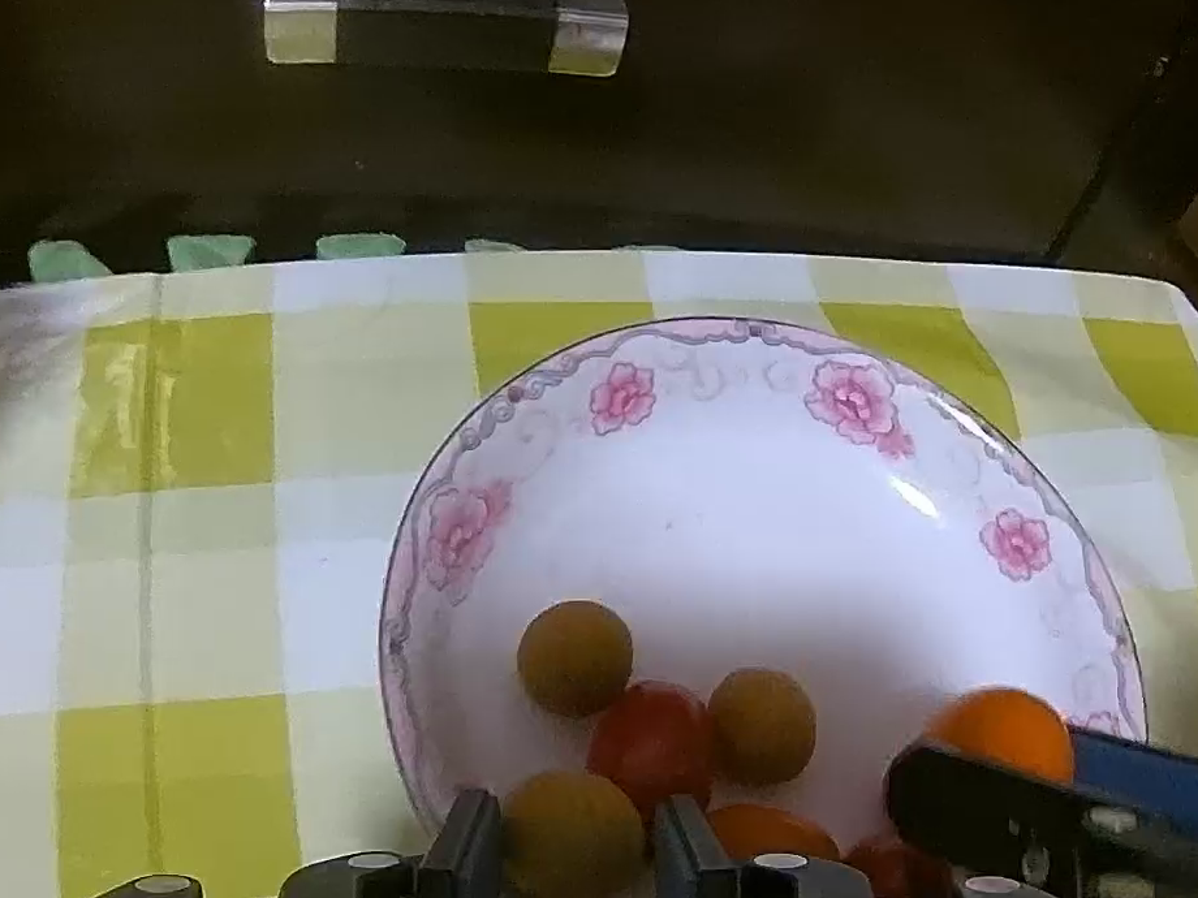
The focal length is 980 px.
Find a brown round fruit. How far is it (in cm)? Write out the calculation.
Position in the image: (572, 650)
Endpoints: (574, 600), (574, 717)
Size in the image = 717 - 600 = 117 px
True size ≈ 2.5 cm
Distance from the camera = focal length · true size / size in the image = 980 · 2.5 / 117 = 20.9 cm
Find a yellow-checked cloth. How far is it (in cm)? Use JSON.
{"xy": [108, 516], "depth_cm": 22.2}
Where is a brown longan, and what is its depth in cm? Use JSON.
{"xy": [572, 827], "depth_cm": 17.1}
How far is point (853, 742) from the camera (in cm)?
22.6
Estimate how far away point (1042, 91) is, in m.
0.253
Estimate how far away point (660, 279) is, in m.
0.288
